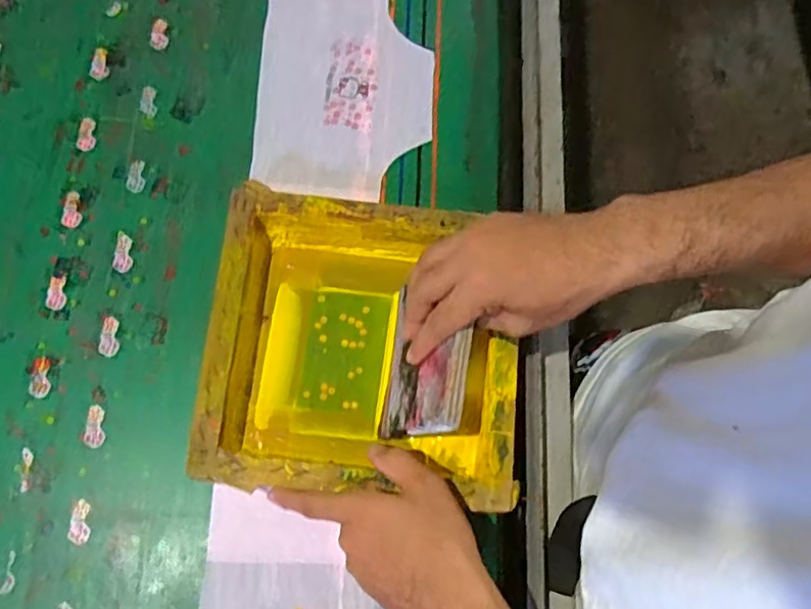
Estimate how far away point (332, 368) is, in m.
0.489
